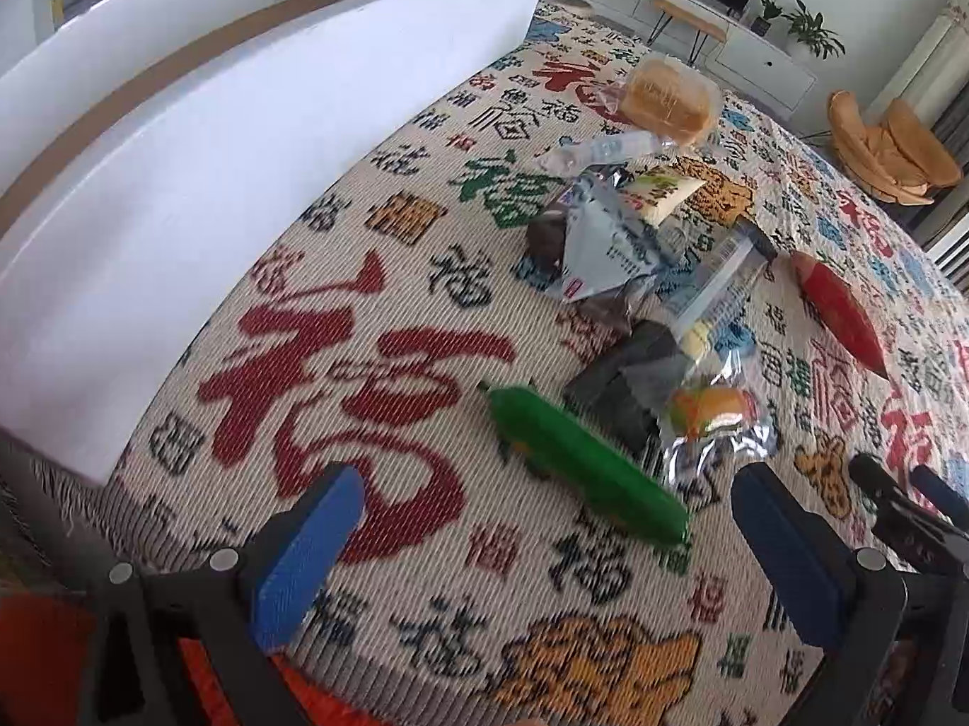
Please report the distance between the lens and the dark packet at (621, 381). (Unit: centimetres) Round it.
20 centimetres
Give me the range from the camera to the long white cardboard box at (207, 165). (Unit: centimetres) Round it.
11 centimetres
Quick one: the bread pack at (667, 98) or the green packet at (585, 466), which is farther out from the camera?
the bread pack
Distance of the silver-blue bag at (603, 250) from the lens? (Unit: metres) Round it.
0.20 metres
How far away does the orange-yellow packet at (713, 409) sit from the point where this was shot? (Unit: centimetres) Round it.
19 centimetres
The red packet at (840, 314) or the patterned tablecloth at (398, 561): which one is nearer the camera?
the patterned tablecloth
